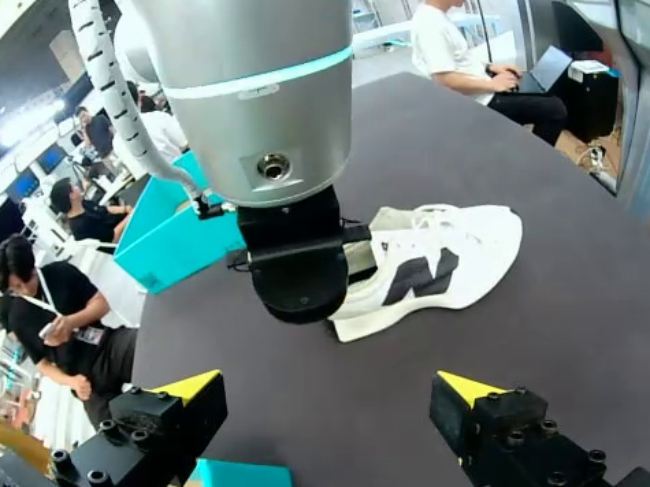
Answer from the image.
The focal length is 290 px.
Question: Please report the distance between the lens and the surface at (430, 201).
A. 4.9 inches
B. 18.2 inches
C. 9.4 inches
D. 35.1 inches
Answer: B.

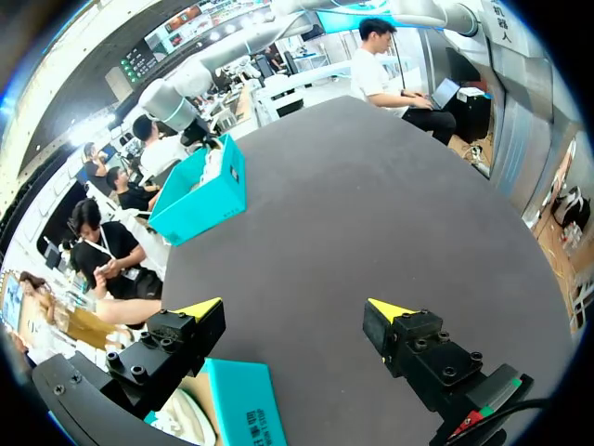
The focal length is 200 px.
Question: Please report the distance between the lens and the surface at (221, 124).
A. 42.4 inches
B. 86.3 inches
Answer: B.

